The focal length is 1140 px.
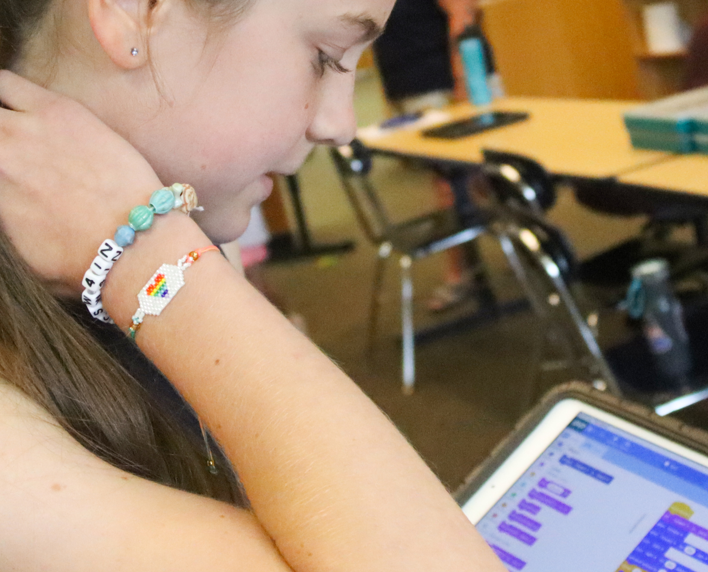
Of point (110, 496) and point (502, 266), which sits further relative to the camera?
point (502, 266)

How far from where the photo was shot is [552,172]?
119 inches

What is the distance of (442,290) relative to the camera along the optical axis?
15.5 feet

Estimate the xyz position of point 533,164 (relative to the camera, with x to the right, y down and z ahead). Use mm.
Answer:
(470, -319, 2974)

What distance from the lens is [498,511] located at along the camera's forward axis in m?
0.86

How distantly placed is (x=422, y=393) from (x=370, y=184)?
880 millimetres

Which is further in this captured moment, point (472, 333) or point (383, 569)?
point (472, 333)

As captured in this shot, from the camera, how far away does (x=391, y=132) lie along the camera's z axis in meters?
4.27

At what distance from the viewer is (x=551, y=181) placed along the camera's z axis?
3.00m

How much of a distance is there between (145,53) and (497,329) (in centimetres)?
373

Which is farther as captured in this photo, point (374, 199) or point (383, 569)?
point (374, 199)

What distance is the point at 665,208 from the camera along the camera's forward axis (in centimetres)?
360

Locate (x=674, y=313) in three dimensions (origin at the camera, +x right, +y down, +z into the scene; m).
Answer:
(0.72, 0.06, 2.55)

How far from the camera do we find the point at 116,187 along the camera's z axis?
2.25ft

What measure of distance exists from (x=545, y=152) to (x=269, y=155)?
262cm

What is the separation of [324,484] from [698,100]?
2.65m

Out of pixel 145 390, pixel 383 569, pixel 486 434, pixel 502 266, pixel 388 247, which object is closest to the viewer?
pixel 383 569

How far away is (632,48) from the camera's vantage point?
259 inches

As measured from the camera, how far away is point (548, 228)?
2.55 meters

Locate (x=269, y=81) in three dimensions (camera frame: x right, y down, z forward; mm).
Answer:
(-51, -125, 693)

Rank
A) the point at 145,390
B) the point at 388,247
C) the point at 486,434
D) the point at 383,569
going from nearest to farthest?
the point at 383,569 < the point at 145,390 < the point at 486,434 < the point at 388,247

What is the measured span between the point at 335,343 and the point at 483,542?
3.99 m

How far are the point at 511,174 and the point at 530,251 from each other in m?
0.45
